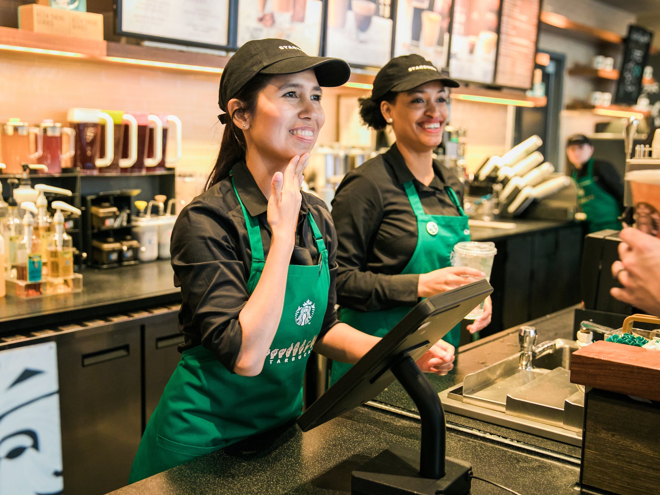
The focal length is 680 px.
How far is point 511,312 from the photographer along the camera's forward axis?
5.00 metres

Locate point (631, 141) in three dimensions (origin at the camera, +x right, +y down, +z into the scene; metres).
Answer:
(1.05, -0.37, 2.35)

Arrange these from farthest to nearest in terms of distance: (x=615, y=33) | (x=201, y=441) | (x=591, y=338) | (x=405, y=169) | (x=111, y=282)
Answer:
(x=615, y=33) → (x=111, y=282) → (x=405, y=169) → (x=591, y=338) → (x=201, y=441)

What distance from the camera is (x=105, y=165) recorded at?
10.6ft

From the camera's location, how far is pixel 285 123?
4.98 feet

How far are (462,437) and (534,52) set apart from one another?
5478 millimetres

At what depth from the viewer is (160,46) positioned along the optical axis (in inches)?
136

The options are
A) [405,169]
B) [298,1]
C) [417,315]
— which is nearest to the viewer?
[417,315]

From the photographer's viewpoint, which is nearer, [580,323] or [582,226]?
[580,323]

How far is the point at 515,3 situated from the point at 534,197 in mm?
1766

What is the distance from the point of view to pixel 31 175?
9.75 ft

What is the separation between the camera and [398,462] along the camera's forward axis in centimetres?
122

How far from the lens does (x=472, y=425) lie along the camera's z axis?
1538 millimetres

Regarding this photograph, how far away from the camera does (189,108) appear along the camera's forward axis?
3949mm

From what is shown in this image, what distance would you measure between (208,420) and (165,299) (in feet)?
4.47

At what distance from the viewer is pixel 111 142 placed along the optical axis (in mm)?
3224

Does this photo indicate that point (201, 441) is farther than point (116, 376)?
No

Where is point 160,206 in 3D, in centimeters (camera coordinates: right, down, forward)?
(-87, -21, 350)

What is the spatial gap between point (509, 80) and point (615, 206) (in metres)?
1.45

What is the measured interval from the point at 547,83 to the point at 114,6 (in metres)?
5.58

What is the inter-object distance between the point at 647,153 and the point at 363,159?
2.67 m

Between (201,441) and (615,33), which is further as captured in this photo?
(615,33)

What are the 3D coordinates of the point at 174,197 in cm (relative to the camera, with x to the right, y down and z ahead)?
(-83, -27, 364)
